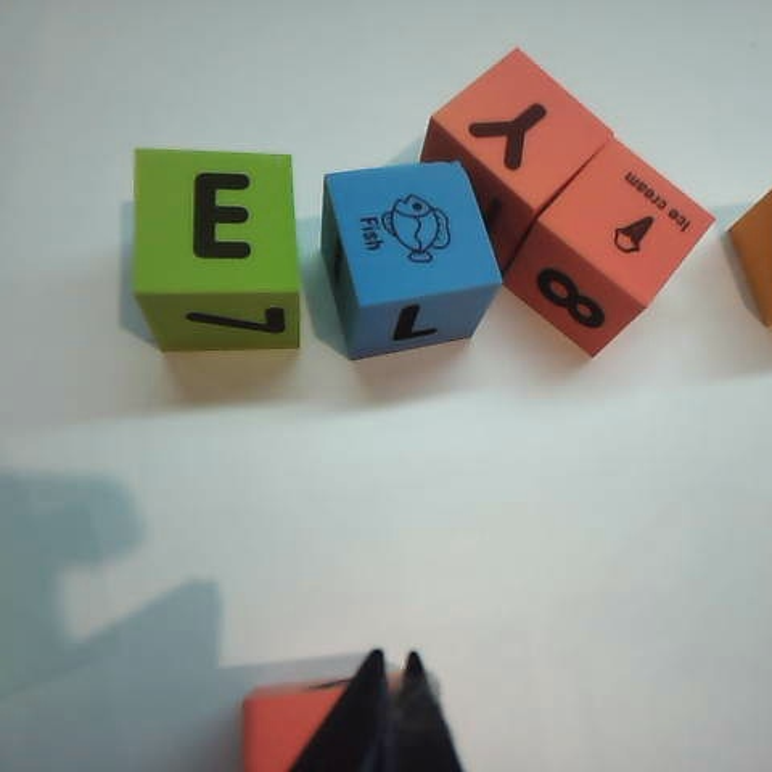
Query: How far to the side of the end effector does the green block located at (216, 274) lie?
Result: Left by 6.9 cm.
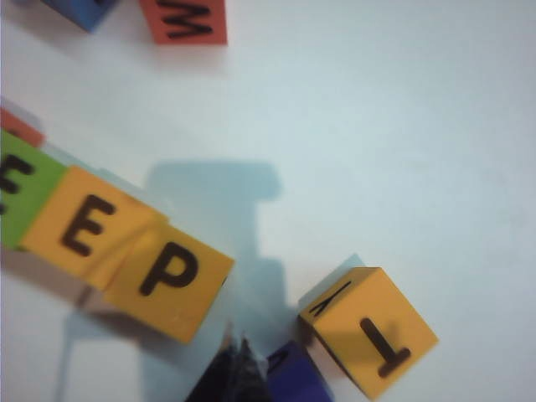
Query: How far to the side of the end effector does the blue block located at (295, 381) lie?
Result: Right by 1.9 cm.
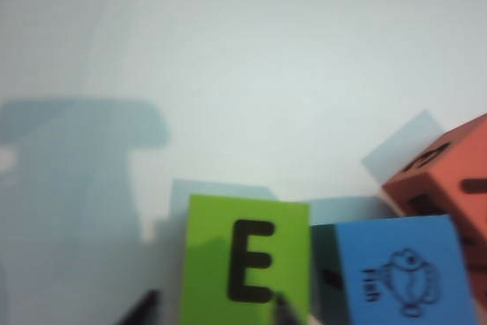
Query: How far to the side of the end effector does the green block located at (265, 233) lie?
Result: Right by 1.3 cm.
